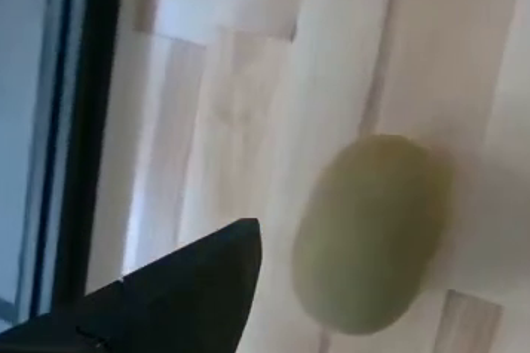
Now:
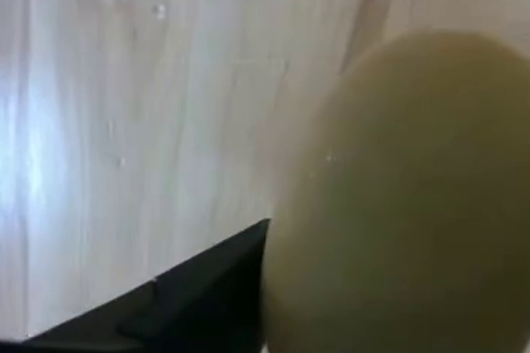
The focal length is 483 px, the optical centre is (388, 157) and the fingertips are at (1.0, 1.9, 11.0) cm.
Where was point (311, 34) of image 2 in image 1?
[335, 133]
